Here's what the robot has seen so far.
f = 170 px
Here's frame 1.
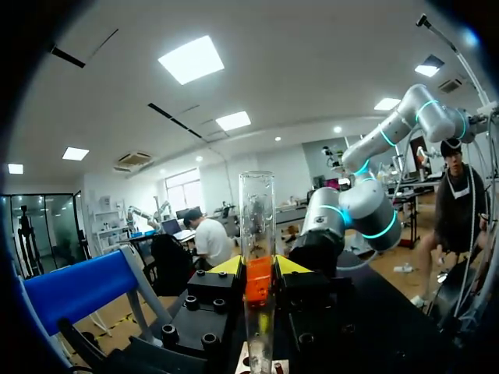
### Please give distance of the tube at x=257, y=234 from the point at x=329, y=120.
4.31 m

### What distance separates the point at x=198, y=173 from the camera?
5.52 m

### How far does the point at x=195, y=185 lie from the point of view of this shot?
5.52 m

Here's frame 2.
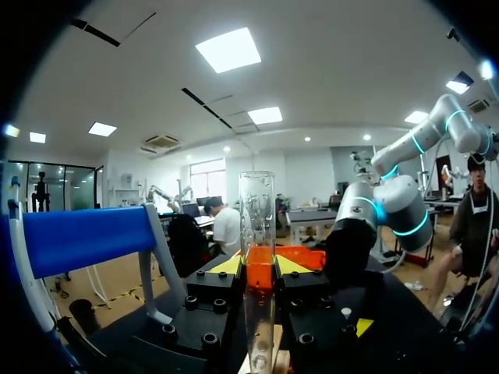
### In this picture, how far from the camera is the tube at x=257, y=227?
0.09 m

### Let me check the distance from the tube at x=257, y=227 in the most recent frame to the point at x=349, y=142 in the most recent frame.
5.50 m

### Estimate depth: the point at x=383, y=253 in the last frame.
1.71 m

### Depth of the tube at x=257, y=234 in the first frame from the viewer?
0.10 m

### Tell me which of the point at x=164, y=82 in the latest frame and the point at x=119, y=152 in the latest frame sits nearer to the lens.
The point at x=164, y=82 in the latest frame

